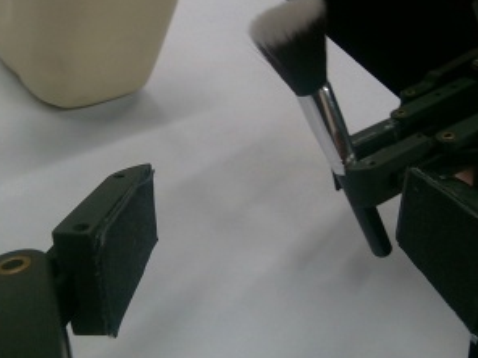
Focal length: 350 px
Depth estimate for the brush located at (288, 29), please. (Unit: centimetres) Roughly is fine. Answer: 13 centimetres
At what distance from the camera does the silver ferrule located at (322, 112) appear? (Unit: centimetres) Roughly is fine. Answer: 14 centimetres
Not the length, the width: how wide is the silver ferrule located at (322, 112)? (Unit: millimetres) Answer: 13 millimetres
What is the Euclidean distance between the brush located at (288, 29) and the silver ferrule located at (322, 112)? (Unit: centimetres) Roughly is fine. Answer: 4 centimetres
